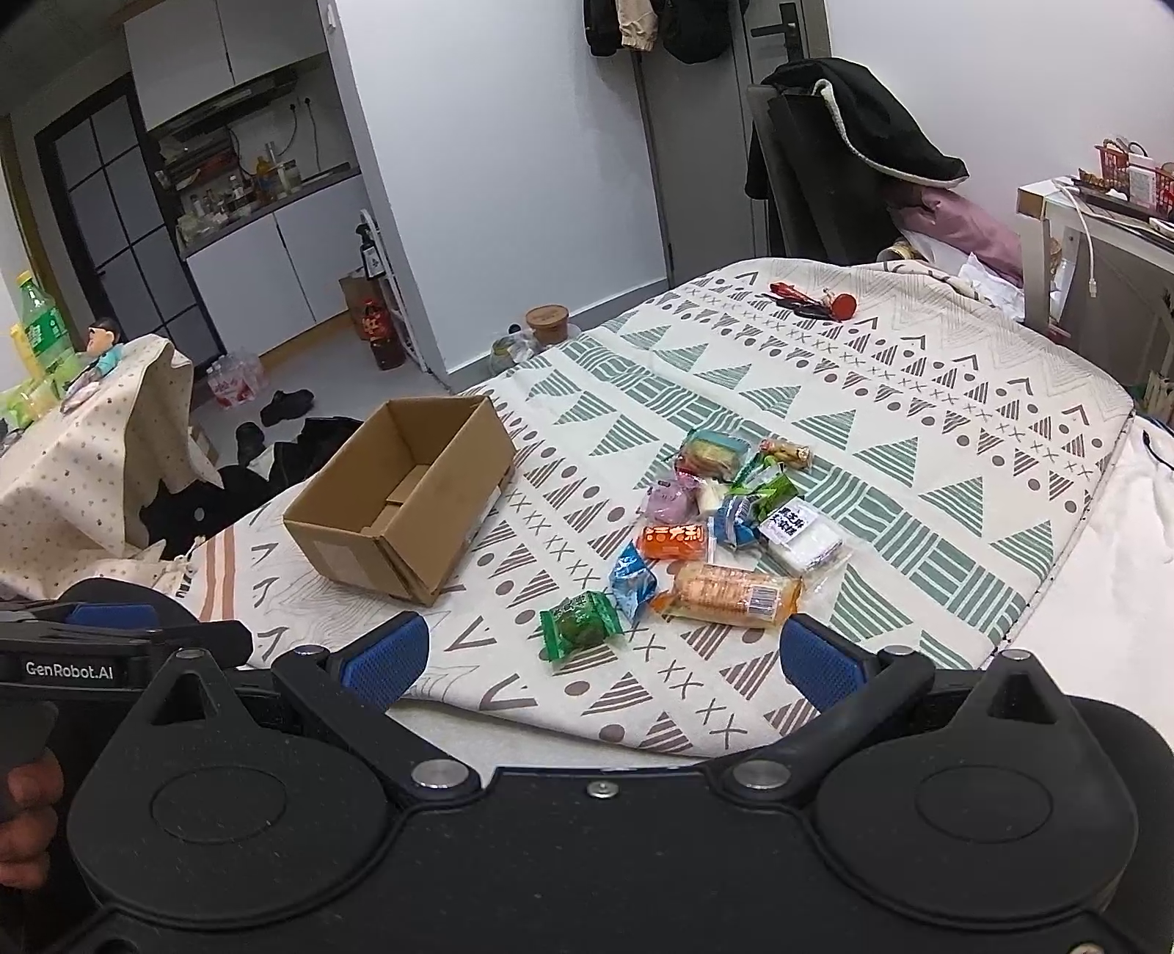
**Hey, quick question: would the green packet be narrow enough for the gripper if the fingers open to 74 millimeters?**
yes

**How should the green packet at pixel [580, 624] be displaced, using the camera's left/right, up/down and forward/back directions, so that it sits where the long orange cracker pack at pixel [727, 595] is?**
103 millimeters right; 22 millimeters up; 9 millimeters back

